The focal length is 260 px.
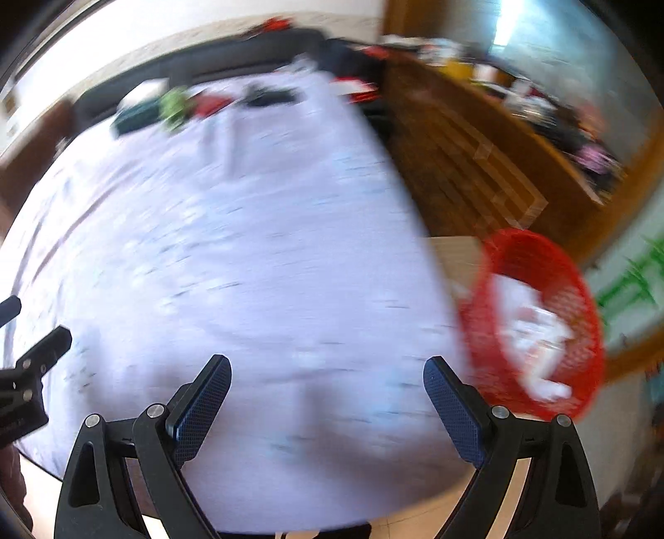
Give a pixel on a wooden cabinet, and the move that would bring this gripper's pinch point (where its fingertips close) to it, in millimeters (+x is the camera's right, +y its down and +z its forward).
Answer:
[477,137], offset (386, -419, 359)

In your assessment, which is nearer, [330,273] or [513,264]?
[330,273]

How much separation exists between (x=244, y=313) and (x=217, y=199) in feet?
0.48

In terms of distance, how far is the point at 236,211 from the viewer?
0.811ft

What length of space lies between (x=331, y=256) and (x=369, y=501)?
0.666 feet

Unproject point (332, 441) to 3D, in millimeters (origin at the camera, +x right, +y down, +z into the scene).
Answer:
(3, 106, 150)

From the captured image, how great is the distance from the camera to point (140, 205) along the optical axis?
0.25 metres

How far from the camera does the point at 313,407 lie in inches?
6.37

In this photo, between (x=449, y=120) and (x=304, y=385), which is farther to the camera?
(x=449, y=120)

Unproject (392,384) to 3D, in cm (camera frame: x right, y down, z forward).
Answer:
(4.7, 7.2, 17.1)

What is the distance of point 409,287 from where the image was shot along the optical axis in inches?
8.40

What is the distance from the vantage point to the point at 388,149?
100.8 cm

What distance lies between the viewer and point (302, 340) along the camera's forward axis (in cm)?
18.6

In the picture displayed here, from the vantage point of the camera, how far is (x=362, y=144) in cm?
32.3

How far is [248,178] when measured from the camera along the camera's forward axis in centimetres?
27.5

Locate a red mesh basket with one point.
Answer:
[577, 307]

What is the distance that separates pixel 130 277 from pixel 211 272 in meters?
0.10

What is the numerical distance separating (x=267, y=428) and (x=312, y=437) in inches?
1.24

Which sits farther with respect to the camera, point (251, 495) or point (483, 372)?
point (483, 372)
